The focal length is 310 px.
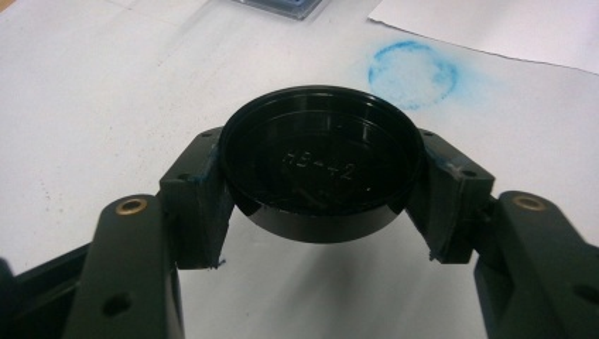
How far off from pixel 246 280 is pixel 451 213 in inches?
3.55

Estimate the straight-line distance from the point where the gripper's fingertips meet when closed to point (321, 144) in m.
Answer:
0.005

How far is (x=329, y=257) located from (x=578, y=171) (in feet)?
0.360

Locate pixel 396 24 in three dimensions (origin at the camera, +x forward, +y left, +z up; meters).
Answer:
(0.186, -0.059, 0.088)

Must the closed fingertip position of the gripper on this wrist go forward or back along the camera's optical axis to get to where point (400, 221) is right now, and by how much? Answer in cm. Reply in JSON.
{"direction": "forward", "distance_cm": 2.4}

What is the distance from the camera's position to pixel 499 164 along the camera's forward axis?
13.5 centimetres

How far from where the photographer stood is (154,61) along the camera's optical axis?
219 millimetres

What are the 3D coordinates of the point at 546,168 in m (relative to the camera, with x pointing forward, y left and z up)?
(0.130, -0.105, 0.000)

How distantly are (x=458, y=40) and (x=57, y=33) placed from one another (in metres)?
0.321

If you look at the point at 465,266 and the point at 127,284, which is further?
the point at 465,266

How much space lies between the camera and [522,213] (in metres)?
0.068

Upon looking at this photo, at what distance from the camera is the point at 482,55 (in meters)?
0.163

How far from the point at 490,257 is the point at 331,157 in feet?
0.177

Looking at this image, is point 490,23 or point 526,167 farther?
point 490,23

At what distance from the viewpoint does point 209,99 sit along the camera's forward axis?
189 millimetres

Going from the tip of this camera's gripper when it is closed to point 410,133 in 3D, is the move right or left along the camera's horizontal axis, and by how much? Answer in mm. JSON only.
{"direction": "right", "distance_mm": 31}

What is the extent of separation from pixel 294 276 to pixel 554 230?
0.303ft

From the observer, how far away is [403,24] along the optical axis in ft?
0.607

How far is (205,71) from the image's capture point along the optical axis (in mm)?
202

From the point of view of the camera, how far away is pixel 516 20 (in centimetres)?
16.9

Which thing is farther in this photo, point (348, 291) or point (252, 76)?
point (252, 76)

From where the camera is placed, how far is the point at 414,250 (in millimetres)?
125

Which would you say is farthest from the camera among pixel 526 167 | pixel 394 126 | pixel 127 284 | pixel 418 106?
pixel 418 106

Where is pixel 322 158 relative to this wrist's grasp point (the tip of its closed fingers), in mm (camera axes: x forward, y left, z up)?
(-3, -3, -1)

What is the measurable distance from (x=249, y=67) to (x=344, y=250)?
130mm

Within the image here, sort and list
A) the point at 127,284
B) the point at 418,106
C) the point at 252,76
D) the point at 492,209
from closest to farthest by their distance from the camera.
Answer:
the point at 127,284
the point at 492,209
the point at 418,106
the point at 252,76

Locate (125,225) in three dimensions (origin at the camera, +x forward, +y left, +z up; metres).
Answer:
(0.068, 0.039, -0.012)
